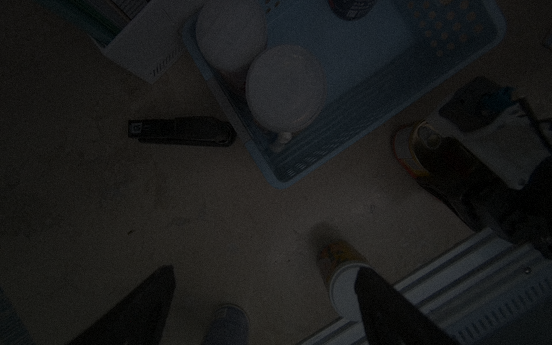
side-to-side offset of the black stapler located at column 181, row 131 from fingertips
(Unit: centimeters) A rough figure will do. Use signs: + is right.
-11
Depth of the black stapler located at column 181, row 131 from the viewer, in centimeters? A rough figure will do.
25
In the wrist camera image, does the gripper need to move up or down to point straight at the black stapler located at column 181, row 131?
up
